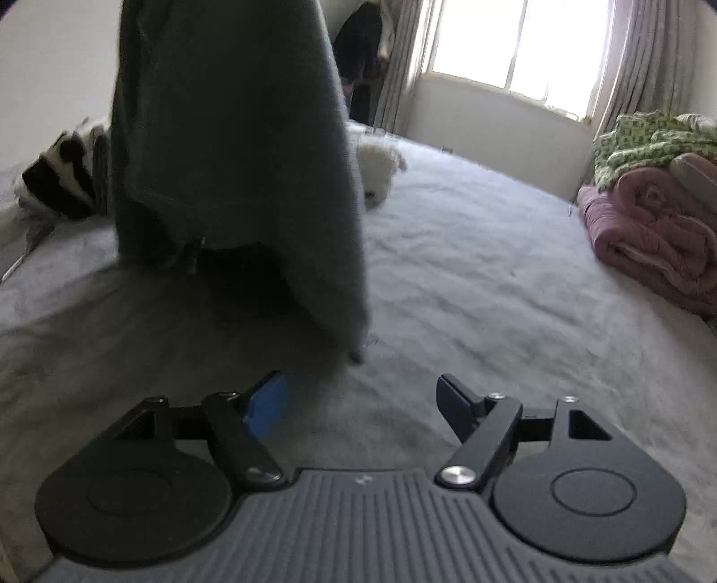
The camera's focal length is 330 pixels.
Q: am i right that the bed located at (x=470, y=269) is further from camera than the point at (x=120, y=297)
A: Yes.
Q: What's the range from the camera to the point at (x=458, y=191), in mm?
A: I'd estimate 836 millimeters.
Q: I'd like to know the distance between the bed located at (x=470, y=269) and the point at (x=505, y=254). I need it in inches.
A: Just about 4.9 inches.
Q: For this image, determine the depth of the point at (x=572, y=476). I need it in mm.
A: I'd estimate 50 millimeters.
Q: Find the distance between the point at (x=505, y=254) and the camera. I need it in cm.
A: Roughly 54.6 centimeters from the viewpoint.
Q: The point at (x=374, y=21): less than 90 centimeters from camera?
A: No.
